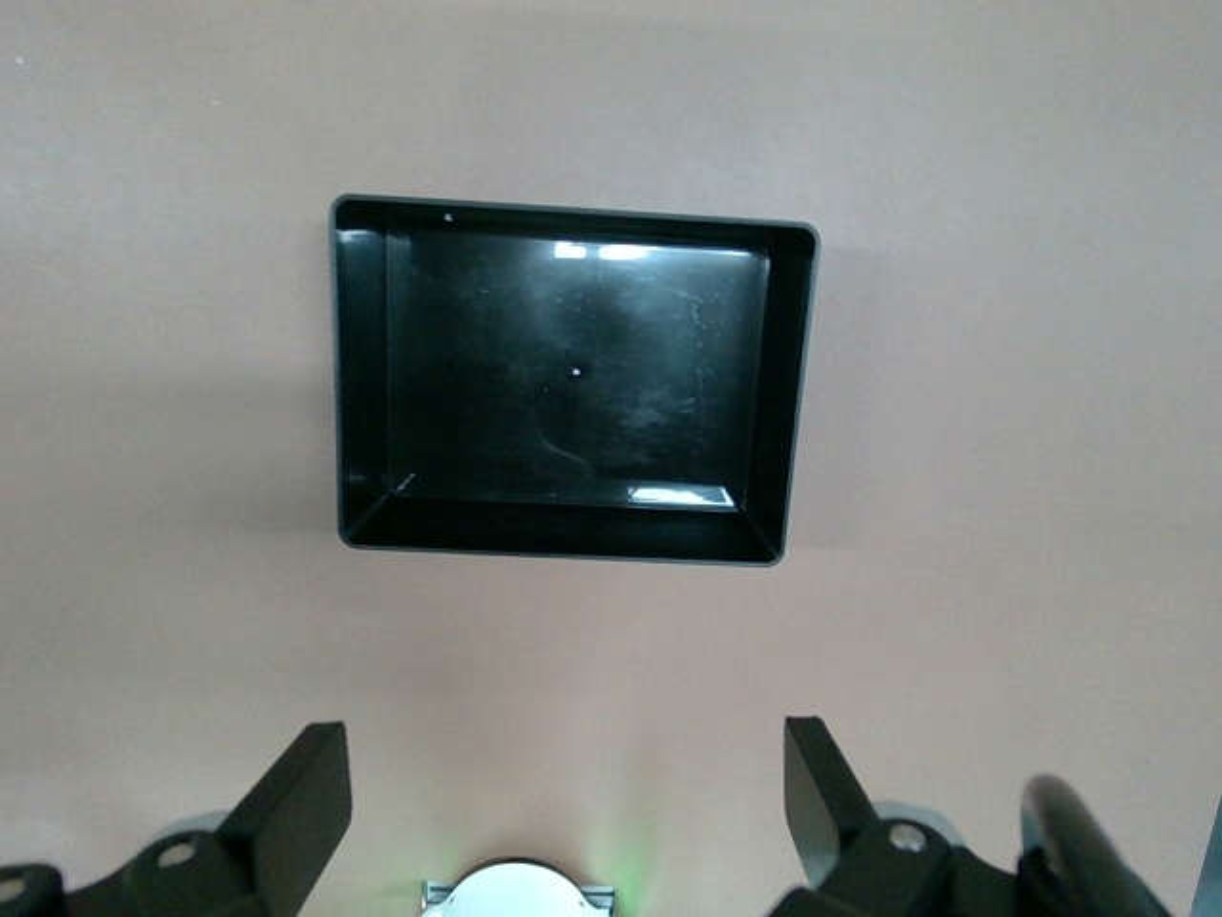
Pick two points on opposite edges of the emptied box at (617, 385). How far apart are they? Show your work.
True size ≈ 32.4 cm
Endpoints: (336, 370), (799, 396)
Apparent size = √((799 - 336)² + (396 - 370)²) = 464 px
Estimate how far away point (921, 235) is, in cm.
58.2
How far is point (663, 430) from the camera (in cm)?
61.6
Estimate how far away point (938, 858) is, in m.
0.10
